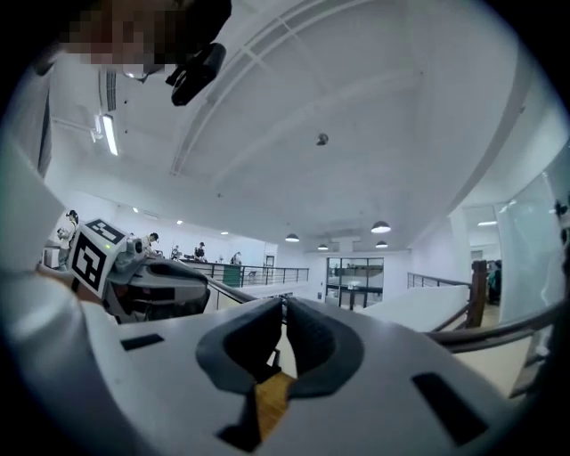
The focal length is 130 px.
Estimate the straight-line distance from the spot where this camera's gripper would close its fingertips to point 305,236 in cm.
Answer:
647.4

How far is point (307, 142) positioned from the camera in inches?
91.09

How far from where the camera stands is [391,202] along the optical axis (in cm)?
334.5

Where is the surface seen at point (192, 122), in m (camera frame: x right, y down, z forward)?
(-1.615, -1.882, 1.649)

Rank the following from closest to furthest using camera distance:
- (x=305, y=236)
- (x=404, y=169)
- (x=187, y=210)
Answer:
(x=404, y=169)
(x=187, y=210)
(x=305, y=236)

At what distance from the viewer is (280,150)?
254.4cm

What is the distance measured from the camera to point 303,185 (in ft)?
11.51

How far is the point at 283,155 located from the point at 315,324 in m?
3.10

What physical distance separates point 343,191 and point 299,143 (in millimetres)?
1811

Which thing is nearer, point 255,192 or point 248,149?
point 248,149

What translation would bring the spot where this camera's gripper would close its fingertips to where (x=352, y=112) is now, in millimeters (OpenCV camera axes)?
(1060, -1957, 1495)

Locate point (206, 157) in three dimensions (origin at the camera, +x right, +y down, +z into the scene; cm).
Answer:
(-191.6, -177.4, 268.4)

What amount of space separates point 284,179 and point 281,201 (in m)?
1.05

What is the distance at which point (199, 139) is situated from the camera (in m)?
2.19

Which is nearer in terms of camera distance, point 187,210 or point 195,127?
point 195,127

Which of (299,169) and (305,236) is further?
(305,236)

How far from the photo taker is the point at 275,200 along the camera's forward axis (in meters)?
4.33

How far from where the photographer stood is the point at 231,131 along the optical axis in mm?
2123

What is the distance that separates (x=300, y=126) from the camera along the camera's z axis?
2.02 metres

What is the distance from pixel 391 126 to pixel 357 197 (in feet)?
6.88

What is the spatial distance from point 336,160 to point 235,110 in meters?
2.17

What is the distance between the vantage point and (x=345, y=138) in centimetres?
207.9

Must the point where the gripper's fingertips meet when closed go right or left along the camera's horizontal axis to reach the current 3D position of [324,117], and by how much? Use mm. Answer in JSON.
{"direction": "right", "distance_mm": 639}

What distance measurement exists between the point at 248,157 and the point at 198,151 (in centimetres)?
120.8

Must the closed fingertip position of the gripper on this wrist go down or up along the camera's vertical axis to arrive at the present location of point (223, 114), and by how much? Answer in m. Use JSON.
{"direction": "up", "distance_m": 2.095}

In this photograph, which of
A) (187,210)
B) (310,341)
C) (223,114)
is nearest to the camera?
(310,341)

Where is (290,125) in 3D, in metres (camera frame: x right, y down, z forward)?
(0.076, -1.862, 1.987)
